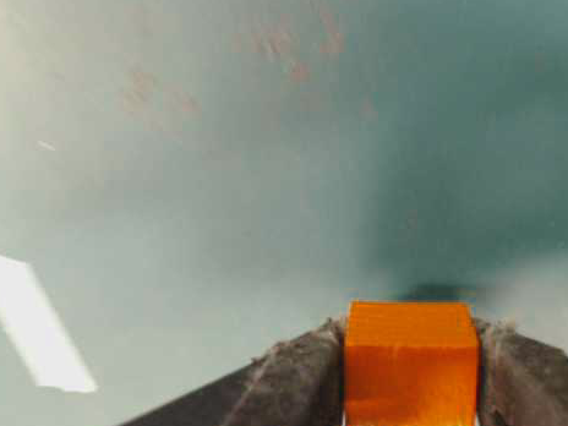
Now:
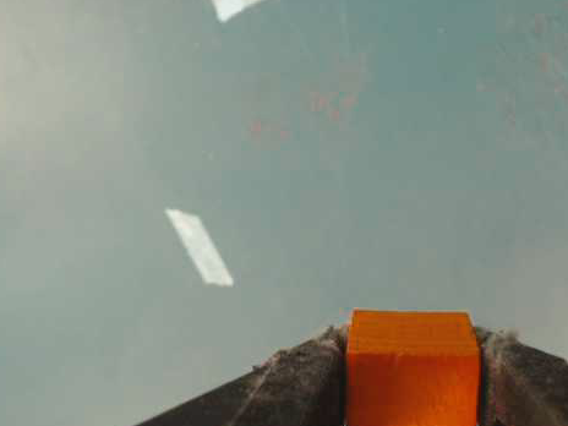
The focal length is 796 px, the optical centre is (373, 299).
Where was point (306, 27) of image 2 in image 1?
out of view
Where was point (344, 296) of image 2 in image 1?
out of view
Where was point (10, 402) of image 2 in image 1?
out of view
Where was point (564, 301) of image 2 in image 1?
out of view
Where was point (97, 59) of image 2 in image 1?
out of view
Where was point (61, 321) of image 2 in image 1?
out of view
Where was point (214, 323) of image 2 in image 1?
out of view
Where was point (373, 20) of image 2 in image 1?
out of view
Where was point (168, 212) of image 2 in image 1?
out of view
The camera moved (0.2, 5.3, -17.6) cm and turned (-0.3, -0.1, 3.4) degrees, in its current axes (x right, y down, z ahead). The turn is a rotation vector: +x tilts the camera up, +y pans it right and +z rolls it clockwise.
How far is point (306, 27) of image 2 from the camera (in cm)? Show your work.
In image 1: out of view, so can't triangulate
Depth by eye: about 28.8 cm
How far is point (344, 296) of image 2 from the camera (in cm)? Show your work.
In image 1: out of view, so can't triangulate
Depth by eye: about 32.1 cm
